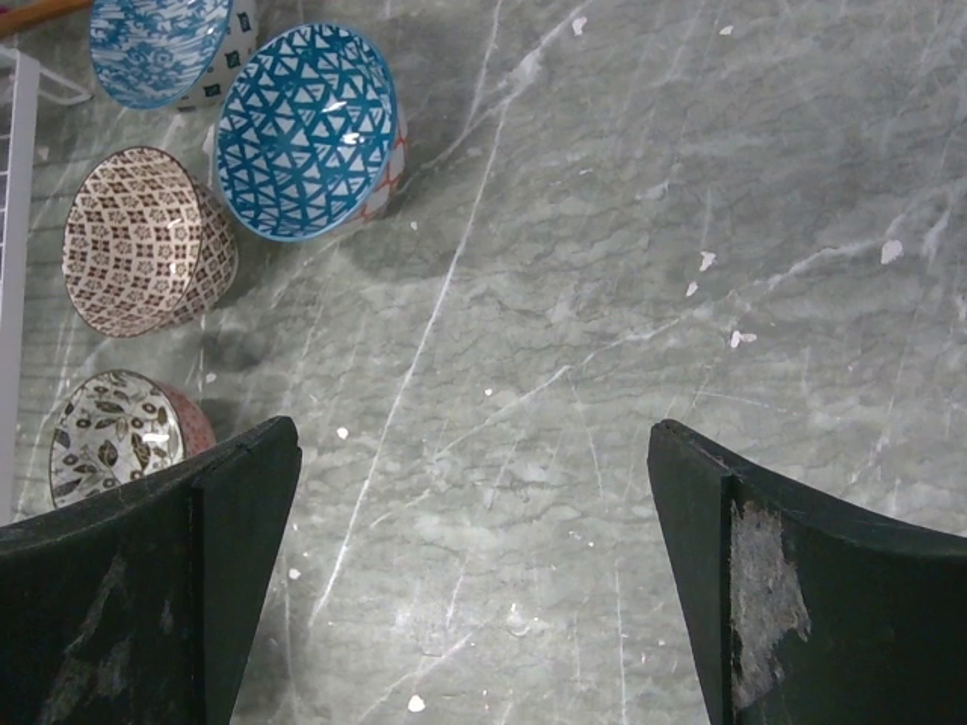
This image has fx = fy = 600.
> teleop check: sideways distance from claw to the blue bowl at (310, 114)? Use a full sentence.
The arm's lateral step to align the jaws with the blue bowl at (310, 114) is 10.8 cm left.
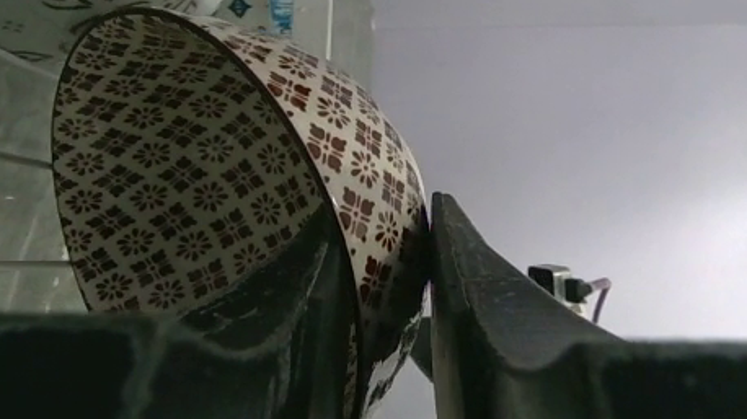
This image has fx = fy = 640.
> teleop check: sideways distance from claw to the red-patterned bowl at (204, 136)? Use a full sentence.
The arm's lateral step to align the jaws with the red-patterned bowl at (204, 136) is 5.6 cm left.
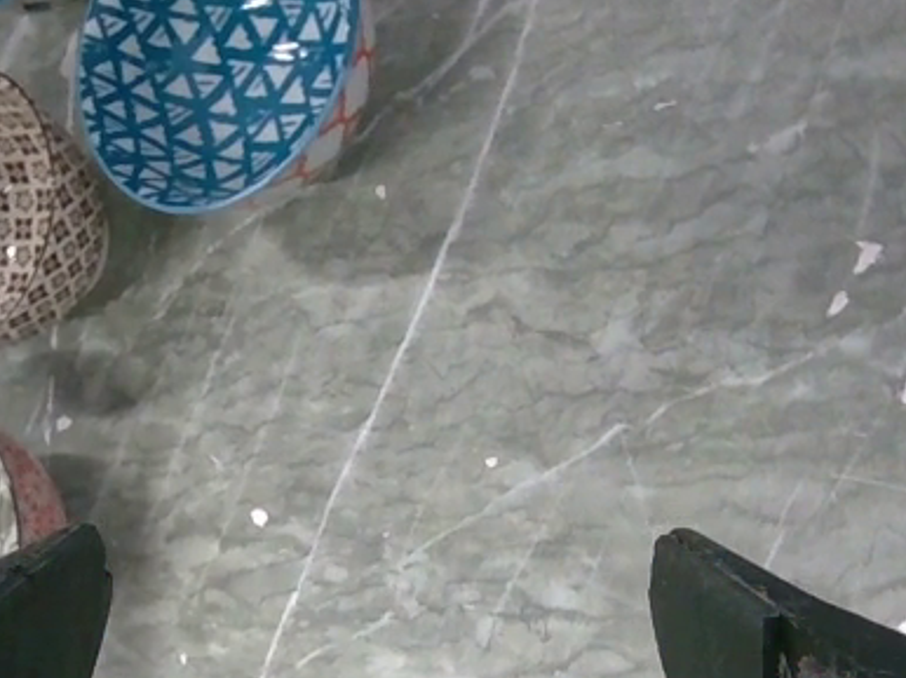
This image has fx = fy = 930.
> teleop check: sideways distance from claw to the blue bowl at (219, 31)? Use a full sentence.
The arm's lateral step to align the jaws with the blue bowl at (219, 31) is 7.2 cm left.
